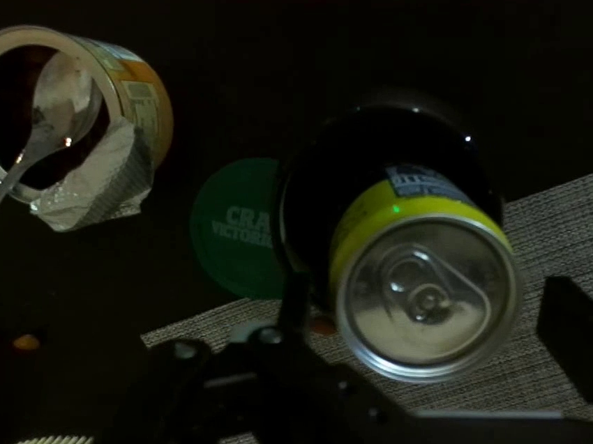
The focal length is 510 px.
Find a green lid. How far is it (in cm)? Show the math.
Pixel: (231, 205)
Opposite edges: (232, 163), (239, 295)
Size in the image = √((239 − 232)² + (295 − 163)²) = 132 px
Actual size ≈ 8.2 cm
Depth = focal length × actual size / size in the image = 510 × 8.2 / 132 = 31.7 cm
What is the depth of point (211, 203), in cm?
31.6
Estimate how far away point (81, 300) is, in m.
0.347
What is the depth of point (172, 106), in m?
0.307
